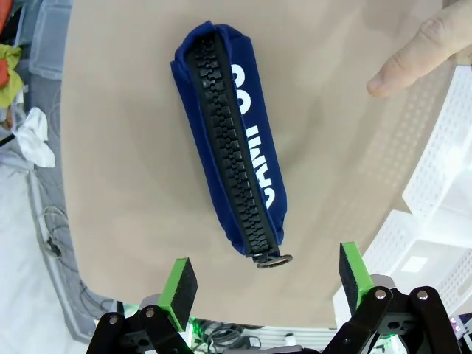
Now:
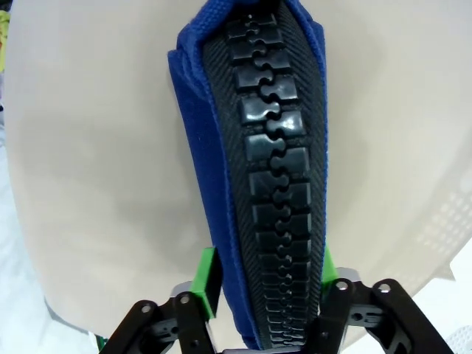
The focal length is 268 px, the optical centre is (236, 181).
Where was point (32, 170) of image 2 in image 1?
[82, 148]
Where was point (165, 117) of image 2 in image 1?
[171, 100]
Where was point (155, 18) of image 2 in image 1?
[161, 45]
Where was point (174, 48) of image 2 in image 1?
[173, 59]
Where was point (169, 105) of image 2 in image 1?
[173, 93]
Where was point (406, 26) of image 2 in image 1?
[304, 25]
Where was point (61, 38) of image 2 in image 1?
[104, 60]
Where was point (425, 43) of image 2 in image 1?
[320, 32]
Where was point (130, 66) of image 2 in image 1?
[149, 73]
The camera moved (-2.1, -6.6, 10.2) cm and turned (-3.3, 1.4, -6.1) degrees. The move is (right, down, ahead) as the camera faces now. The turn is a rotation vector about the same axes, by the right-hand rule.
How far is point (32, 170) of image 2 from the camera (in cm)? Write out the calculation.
Match in image 1: (82, 148)
Lens distortion: too large to triangulate
Estimated depth ≈ 17.1 cm
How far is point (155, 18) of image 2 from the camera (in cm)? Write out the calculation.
Match in image 1: (161, 45)
Lens distortion: too large to triangulate
Estimated depth ≈ 11.9 cm
